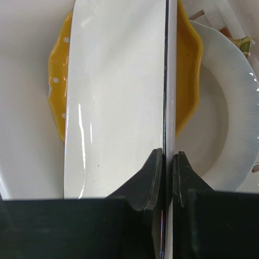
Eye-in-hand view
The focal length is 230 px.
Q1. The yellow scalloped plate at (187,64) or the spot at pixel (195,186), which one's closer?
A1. The nearer one is the spot at pixel (195,186).

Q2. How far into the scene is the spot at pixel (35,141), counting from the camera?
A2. Estimated at 25.2cm.

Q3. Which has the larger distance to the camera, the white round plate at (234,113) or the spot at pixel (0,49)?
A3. I'd go with the spot at pixel (0,49).

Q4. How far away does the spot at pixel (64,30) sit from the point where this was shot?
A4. It's roughly 24.9cm from the lens.

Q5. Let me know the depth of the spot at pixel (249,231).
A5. Around 2.9cm.

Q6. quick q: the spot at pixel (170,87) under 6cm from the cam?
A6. nope

